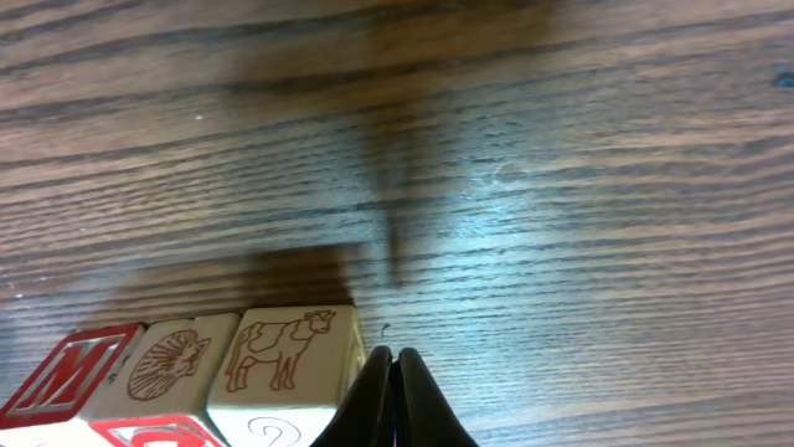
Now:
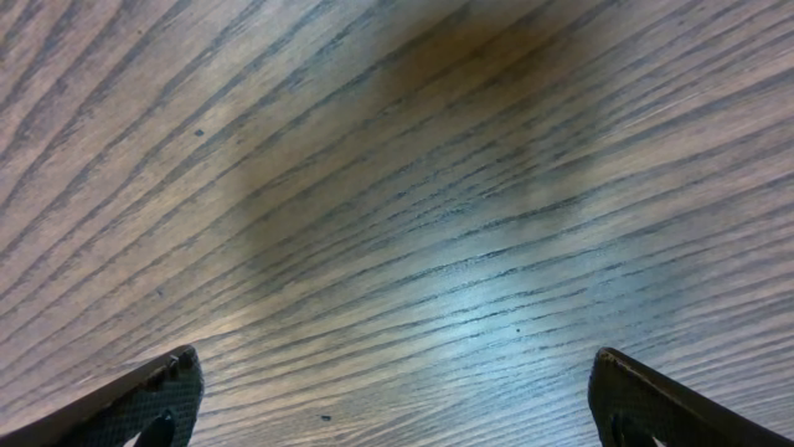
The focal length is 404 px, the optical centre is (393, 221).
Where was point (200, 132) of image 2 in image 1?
out of view
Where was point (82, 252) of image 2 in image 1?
out of view
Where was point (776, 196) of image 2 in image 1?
out of view
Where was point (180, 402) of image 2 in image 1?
on the gripper
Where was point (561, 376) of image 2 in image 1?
out of view
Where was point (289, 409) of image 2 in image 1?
[735, 29]
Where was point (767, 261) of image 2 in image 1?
out of view
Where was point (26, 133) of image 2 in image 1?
out of view
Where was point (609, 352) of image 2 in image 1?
on the gripper
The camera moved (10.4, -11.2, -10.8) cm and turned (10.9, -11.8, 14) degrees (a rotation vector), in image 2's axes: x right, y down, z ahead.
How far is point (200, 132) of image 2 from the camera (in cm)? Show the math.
Same point in image 1: out of view, so can't triangulate
Estimated depth: about 11.6 cm
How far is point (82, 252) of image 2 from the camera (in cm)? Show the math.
Same point in image 1: out of view, so can't triangulate
Estimated depth: about 14.1 cm
